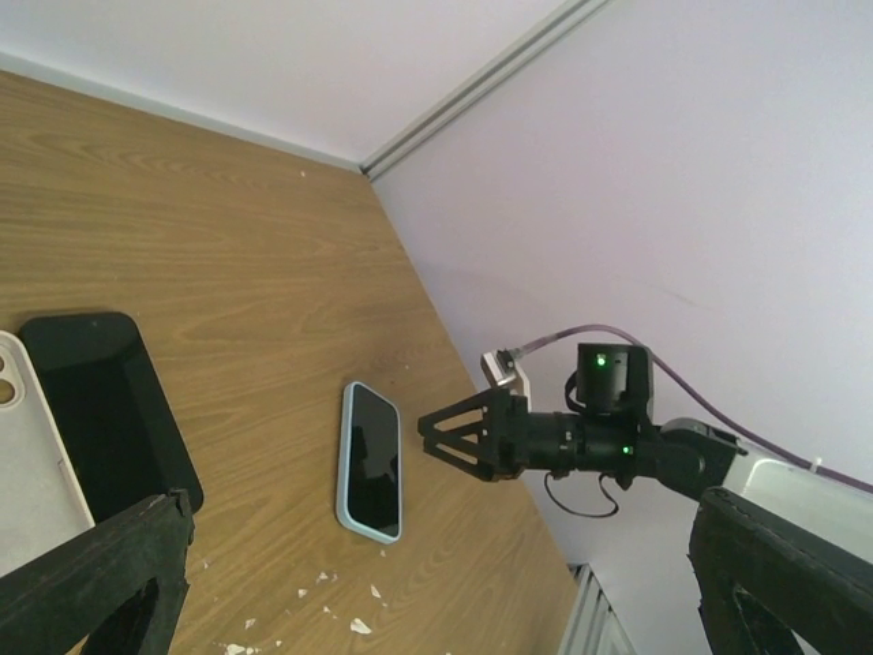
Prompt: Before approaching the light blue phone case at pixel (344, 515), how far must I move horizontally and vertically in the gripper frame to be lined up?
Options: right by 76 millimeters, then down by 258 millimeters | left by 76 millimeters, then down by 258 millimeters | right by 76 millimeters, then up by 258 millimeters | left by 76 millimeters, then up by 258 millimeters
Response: left by 76 millimeters, then down by 258 millimeters

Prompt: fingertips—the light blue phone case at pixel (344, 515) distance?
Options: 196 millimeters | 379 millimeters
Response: 379 millimeters

